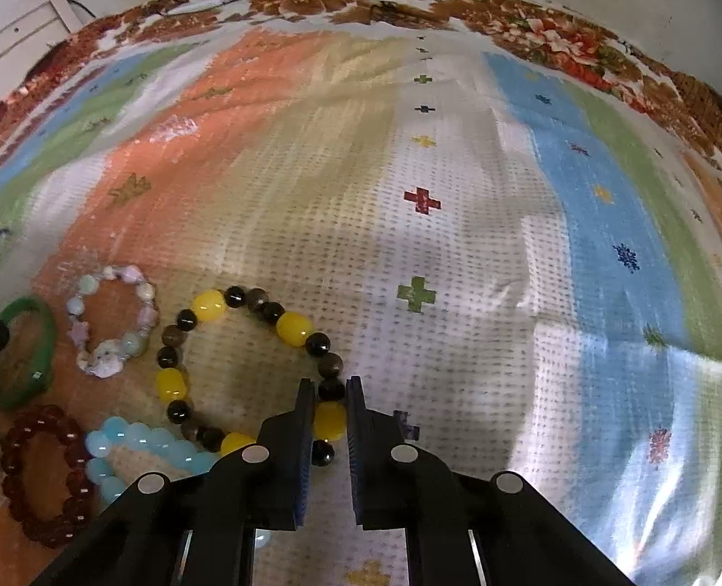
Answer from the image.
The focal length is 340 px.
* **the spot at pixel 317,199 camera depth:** 0.172 m
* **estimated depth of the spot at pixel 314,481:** 0.104 m
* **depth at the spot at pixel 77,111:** 0.269 m
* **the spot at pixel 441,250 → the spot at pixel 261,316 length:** 0.087 m
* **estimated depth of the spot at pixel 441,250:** 0.156 m
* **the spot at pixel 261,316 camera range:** 0.136 m
